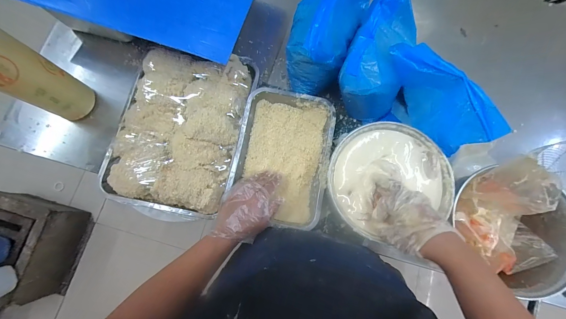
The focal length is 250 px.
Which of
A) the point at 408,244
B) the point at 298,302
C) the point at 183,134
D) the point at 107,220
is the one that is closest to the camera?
the point at 298,302

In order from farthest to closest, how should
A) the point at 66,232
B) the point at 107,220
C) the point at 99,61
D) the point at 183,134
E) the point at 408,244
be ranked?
the point at 107,220
the point at 66,232
the point at 99,61
the point at 183,134
the point at 408,244

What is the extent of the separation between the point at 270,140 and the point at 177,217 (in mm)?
464

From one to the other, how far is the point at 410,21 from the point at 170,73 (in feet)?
1.720

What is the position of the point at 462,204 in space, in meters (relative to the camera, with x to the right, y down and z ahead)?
(0.364, 0.091, 0.503)

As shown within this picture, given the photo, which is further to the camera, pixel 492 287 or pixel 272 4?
pixel 272 4

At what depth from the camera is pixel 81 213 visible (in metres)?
1.234

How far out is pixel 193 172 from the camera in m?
0.504

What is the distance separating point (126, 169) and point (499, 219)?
0.761 meters

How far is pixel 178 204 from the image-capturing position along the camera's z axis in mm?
509

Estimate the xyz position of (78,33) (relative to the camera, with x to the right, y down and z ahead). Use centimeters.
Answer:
(-53.0, -32.6, 64.1)

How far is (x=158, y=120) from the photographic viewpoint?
0.542m

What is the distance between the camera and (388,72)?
497 mm

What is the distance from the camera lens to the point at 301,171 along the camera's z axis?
0.585 meters

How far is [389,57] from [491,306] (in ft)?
1.385

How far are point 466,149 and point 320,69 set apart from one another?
0.393m

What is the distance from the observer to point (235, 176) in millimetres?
549

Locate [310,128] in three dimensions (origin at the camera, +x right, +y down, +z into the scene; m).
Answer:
(0.067, -0.076, 0.603)

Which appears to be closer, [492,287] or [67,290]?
[492,287]

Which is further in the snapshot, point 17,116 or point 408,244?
point 17,116

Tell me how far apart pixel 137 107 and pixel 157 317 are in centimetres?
41.6

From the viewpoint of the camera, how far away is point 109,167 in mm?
533

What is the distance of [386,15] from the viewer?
1.548 feet
